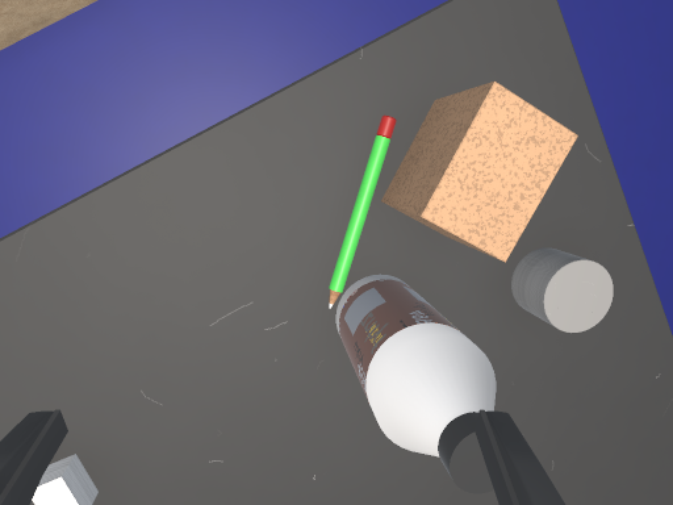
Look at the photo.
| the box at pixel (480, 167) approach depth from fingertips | 7.3in. |
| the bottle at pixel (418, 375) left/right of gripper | Right. |
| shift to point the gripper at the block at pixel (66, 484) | 6.9in left / 9.0in down. |
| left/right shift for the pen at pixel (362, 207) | 1.4in right. |
